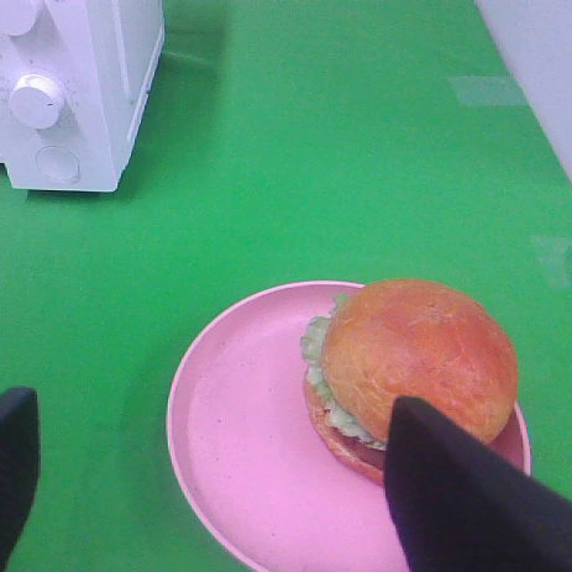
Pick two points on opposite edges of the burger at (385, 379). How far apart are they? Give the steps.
Physical size ~ 12.0 cm
Edge pixels: (307, 409), (506, 335)
Size in pixels = sqrt((506 - 307)**2 + (409 - 335)**2) = 212 px
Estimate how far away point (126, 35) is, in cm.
52.1
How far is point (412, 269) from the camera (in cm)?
48.0
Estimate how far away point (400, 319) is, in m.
0.315
